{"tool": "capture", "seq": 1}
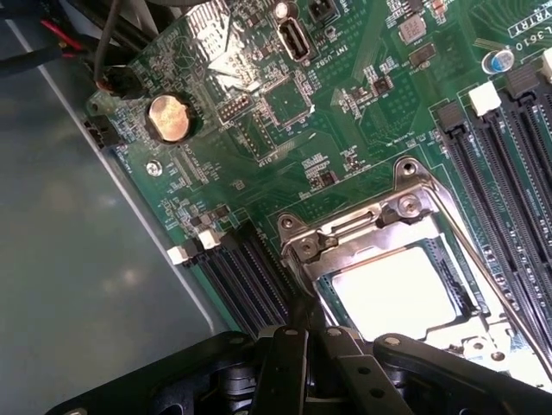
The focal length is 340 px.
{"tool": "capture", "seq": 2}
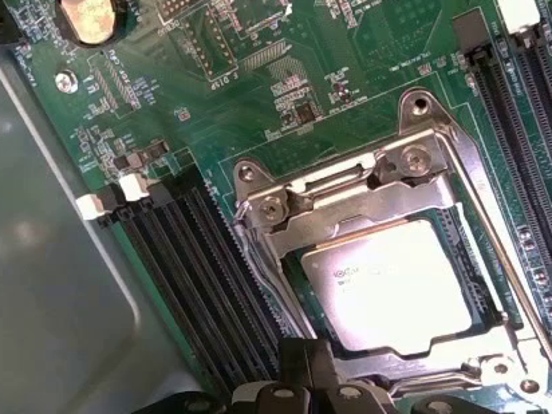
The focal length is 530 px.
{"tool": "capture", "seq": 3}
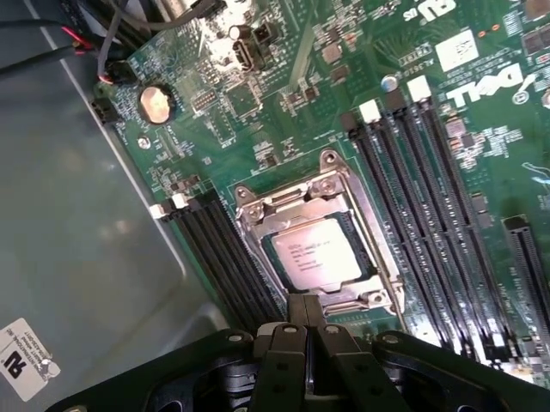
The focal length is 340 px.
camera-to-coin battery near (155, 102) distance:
187 mm
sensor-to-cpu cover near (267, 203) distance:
187 mm
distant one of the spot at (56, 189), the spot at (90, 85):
the spot at (90, 85)
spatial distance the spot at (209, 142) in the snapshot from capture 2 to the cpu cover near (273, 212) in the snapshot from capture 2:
30 mm
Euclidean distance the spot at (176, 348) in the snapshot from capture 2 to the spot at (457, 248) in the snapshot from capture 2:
117 mm
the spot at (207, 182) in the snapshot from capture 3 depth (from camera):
203 mm
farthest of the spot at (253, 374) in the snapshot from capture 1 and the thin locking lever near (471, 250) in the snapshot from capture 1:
the thin locking lever near (471, 250) in the snapshot from capture 1
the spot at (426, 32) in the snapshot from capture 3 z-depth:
136 mm
